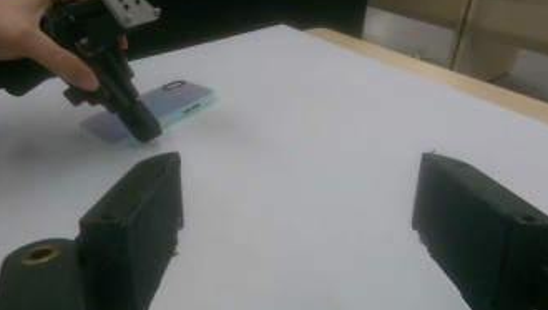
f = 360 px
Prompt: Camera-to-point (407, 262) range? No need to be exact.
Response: 245 millimetres.

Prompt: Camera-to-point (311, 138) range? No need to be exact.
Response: 373 millimetres.

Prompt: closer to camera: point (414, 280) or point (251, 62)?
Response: Point (414, 280).

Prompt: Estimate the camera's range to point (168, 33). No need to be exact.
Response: 1022 millimetres.

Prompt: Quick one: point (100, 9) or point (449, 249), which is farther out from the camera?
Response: Point (100, 9).

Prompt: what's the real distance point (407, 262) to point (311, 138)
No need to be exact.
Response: 165 millimetres.

